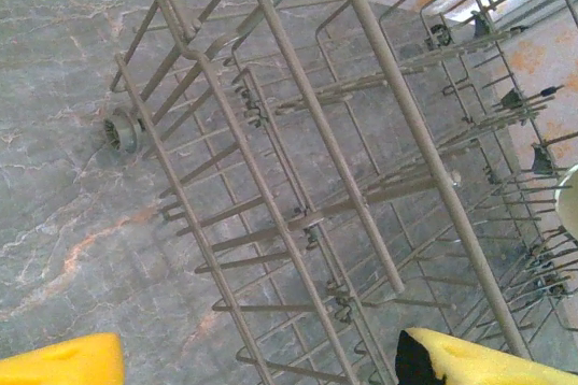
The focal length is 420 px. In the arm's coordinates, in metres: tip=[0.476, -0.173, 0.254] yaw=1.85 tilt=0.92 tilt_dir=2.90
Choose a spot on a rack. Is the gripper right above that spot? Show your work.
Rack: pixel (342, 234)
Spot straight below the gripper: (72, 340)
Error right in the picture: about 0.246 m
Error up in the picture: about 0.099 m
Picture right, in the arm's axes = (cos(yaw), sin(yaw)) = (cos(1.85), sin(1.85)) = (-0.276, 0.961)
Picture up, in the arm's axes = (-sin(yaw), cos(yaw)) = (-0.961, -0.276)
Move = error right * picture right + error up * picture up = 0.246 * (-0.276, 0.961) + 0.099 * (-0.961, -0.276) = (-0.163, 0.209) m
Target = tip + move = (0.476, -0.173) + (-0.163, 0.209) = (0.313, 0.036) m
Length of the move = sqrt((-0.163)^2 + 0.209^2) = 0.265 m
Lined up (within 0.02 m)? 0.265 >= 0.02, so no
